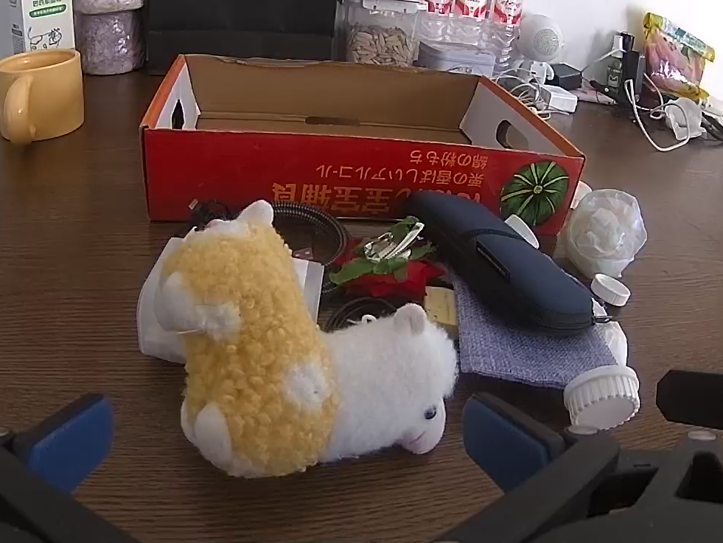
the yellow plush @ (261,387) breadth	5.2 centimeters
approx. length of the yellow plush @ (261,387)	10.1 centimeters
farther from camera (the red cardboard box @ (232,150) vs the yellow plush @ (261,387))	The red cardboard box
